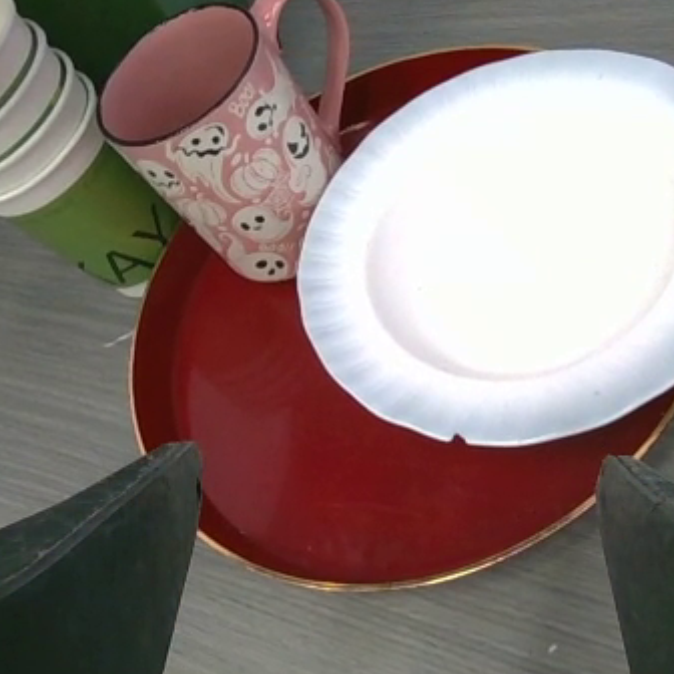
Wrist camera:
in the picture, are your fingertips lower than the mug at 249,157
Yes.

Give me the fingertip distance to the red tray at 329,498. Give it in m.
About 0.220 m.

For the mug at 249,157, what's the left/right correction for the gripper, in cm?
7.1 cm left.

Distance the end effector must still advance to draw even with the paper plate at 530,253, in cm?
About 19.7 cm.

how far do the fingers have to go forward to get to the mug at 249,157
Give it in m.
About 0.222 m.

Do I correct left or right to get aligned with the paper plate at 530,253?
Right.

